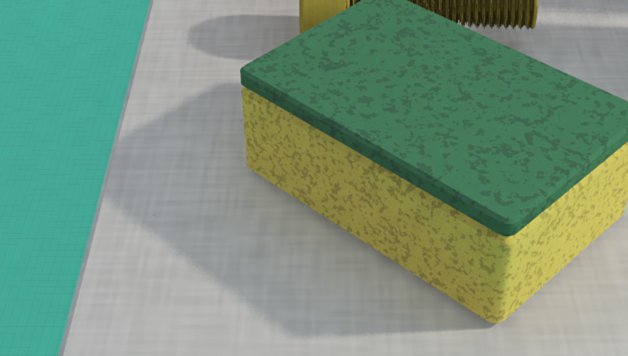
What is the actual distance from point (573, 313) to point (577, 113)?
0.176 ft

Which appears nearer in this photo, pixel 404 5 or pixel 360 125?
pixel 360 125

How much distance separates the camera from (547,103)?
0.945ft

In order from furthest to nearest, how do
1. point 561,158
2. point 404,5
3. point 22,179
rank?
1. point 22,179
2. point 404,5
3. point 561,158

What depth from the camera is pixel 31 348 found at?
1.36 m

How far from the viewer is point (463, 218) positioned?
26.3 centimetres

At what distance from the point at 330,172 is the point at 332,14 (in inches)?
3.42

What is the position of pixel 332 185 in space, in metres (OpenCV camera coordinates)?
(0.005, 0.002, 0.297)

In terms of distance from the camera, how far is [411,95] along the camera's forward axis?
29.2 cm

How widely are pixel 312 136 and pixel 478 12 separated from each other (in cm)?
10.6

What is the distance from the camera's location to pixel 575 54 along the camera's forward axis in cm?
37.5

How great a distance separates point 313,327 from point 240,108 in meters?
0.10

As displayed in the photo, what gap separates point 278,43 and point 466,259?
145 millimetres

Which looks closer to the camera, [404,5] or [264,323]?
[264,323]

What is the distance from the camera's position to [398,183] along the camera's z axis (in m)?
0.28

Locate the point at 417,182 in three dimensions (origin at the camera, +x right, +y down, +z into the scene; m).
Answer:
(0.026, 0.001, 0.269)

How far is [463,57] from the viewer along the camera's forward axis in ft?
1.00

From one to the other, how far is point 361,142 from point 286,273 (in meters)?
0.04

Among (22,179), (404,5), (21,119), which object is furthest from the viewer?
(21,119)

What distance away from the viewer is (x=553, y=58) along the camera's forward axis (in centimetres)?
37.4

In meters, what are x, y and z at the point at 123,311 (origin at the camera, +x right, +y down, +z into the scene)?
(-0.051, 0.036, 0.283)

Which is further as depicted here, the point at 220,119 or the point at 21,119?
the point at 21,119

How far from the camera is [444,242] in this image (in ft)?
0.89
